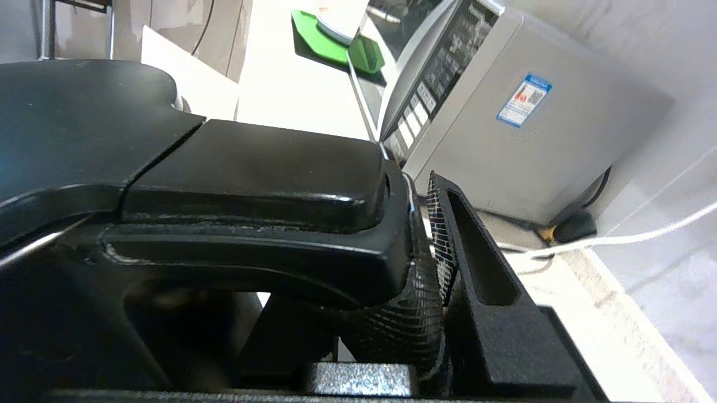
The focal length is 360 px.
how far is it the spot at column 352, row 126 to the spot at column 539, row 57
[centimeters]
33.6 cm
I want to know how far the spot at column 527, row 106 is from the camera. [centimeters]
45.8 cm
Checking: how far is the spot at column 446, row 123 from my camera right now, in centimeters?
45.7 cm
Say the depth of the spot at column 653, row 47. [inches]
22.7 in
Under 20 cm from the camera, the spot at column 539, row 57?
no
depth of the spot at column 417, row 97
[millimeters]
503 mm
